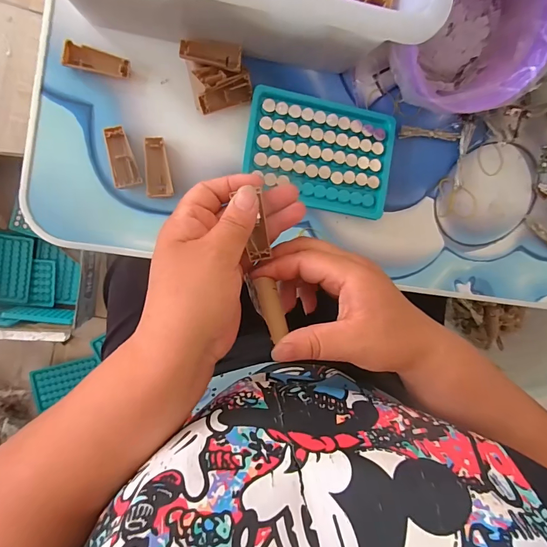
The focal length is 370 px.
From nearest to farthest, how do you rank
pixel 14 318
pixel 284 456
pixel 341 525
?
pixel 341 525 → pixel 284 456 → pixel 14 318

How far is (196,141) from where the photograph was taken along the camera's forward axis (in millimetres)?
316

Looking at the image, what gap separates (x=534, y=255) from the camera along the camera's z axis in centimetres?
38.8

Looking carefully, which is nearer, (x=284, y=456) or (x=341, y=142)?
(x=284, y=456)

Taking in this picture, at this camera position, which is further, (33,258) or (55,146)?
(33,258)

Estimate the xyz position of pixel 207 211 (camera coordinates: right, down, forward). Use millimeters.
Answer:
(-43, -41, 242)

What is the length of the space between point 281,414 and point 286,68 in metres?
0.29

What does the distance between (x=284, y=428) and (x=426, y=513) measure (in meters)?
0.09

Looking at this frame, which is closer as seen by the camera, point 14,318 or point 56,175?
point 56,175

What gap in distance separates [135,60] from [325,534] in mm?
364

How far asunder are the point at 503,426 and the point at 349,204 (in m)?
0.20

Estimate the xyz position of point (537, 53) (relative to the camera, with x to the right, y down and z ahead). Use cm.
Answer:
(20.3, -17.0, 27.7)

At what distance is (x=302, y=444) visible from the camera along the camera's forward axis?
0.730ft

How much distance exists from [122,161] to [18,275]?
611 mm

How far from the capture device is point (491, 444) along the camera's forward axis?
236 mm

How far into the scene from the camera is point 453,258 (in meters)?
0.37

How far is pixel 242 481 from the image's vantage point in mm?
198

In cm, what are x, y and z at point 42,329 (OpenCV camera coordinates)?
(-42.7, 10.2, 68.6)

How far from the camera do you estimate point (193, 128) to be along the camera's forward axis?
0.31 m

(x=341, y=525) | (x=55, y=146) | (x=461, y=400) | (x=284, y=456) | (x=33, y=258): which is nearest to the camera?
(x=341, y=525)

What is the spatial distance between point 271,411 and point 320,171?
0.20 meters

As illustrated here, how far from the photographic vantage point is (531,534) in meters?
0.19

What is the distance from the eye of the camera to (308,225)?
0.34m
